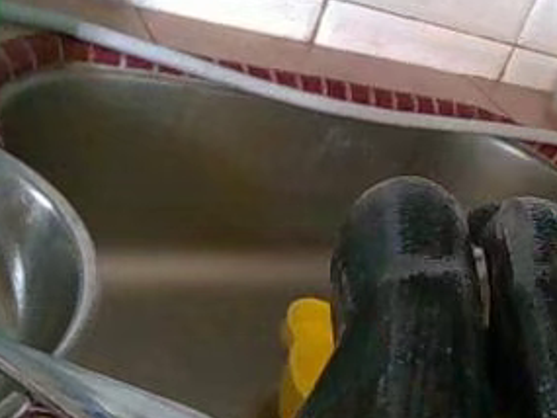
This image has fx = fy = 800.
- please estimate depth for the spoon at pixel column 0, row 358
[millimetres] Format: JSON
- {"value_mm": 205}
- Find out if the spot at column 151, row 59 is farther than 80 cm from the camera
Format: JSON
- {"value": false}
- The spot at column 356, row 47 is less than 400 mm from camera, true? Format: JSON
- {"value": false}
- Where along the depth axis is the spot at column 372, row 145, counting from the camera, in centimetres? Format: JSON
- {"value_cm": 54.6}
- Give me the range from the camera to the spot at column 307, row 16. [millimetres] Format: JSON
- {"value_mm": 575}
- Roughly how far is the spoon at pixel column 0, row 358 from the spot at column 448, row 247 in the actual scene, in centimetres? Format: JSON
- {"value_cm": 15.2}
